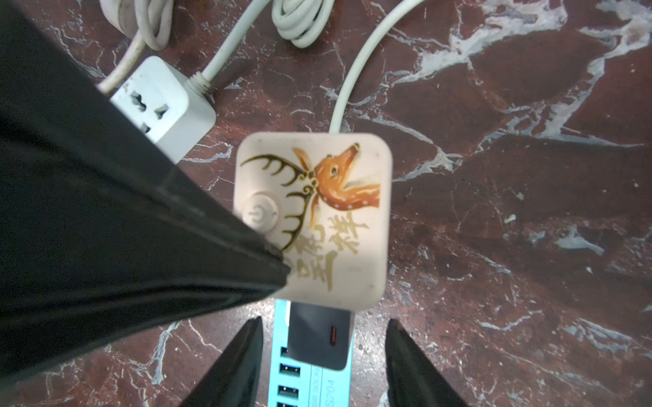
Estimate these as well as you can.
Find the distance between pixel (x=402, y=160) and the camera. approx. 16.2 centimeters
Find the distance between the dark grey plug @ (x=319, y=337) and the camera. approx. 10.2 centimeters
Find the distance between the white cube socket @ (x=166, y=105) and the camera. approx. 15.9 centimeters
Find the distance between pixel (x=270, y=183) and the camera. approx. 8.1 centimeters
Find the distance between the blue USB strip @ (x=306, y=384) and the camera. approx. 13.8 centimeters
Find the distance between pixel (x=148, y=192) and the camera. approx. 4.0 centimeters
